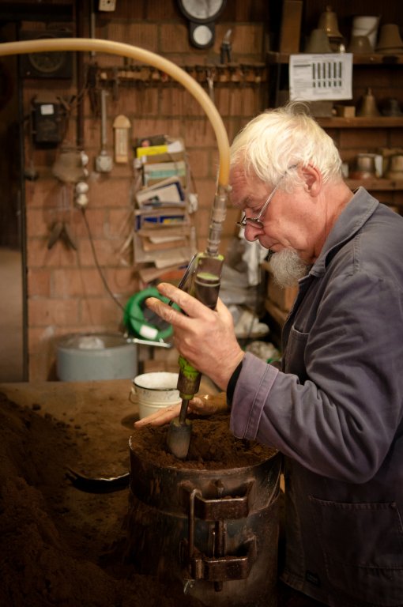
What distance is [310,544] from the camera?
1622mm

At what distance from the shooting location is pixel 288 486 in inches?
68.6

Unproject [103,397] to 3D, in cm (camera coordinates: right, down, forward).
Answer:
(-37, 36, 265)

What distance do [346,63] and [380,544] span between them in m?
3.20

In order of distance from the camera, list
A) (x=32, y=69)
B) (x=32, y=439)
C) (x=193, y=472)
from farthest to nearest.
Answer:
(x=32, y=69) → (x=32, y=439) → (x=193, y=472)

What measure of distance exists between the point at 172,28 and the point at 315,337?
3267 millimetres

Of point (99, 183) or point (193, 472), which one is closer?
point (193, 472)

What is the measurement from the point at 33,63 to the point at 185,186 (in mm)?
1143

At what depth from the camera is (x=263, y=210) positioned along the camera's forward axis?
166 centimetres

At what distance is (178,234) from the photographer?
4.35m

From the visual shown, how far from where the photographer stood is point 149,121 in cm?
427

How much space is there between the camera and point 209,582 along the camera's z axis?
57.0 inches

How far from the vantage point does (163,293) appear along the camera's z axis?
144cm

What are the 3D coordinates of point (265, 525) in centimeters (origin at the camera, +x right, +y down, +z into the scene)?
(14, 49, 152)

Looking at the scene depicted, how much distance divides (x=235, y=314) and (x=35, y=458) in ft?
8.31

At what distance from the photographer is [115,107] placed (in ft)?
13.8

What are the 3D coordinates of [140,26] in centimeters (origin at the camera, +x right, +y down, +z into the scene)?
(-37, -166, 415)

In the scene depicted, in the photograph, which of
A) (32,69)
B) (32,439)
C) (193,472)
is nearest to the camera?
(193,472)

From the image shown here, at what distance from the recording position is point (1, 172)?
6.93 m

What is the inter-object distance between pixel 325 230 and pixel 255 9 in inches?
120

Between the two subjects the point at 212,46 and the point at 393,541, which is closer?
the point at 393,541

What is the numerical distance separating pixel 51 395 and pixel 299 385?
149cm

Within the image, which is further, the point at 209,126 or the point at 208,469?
the point at 209,126
